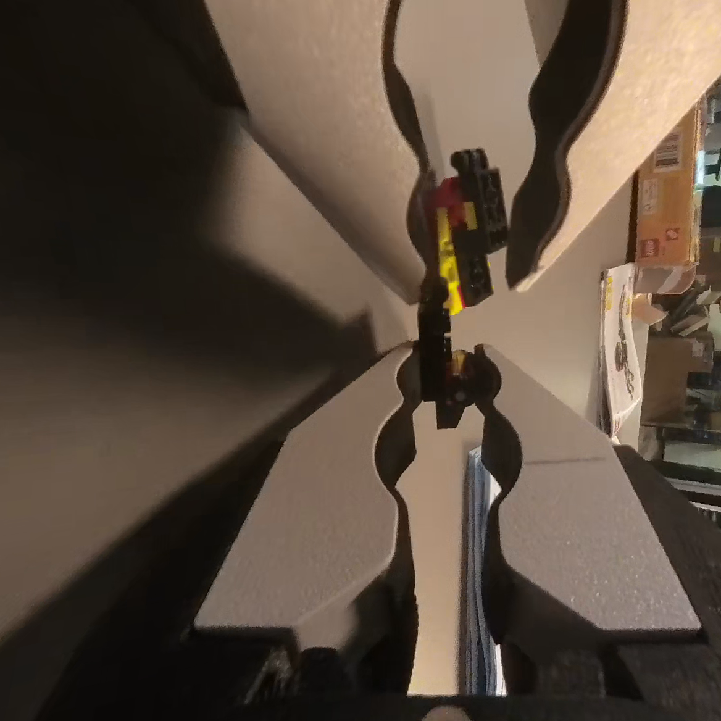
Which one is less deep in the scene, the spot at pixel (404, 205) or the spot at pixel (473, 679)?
spot at pixel (404, 205)
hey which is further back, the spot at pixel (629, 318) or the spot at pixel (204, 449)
spot at pixel (629, 318)
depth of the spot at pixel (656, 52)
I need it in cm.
6.4
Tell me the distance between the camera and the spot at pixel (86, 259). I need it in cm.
8.7
